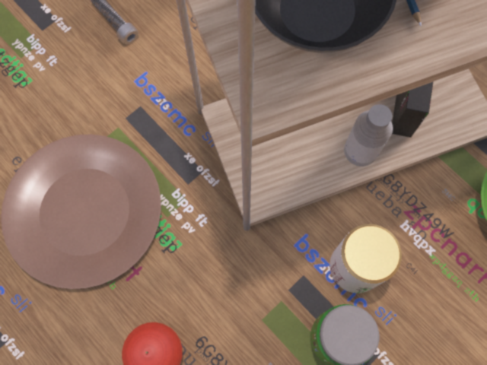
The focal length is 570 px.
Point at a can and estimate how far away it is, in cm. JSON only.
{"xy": [365, 258], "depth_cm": 69.0}
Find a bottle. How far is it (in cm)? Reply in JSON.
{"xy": [368, 135], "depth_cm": 73.3}
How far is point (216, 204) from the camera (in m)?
0.826
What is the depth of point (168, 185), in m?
0.835
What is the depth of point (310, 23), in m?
0.525
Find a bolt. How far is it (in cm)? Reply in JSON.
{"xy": [117, 22], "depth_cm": 89.0}
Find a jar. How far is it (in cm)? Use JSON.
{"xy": [345, 335], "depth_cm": 67.5}
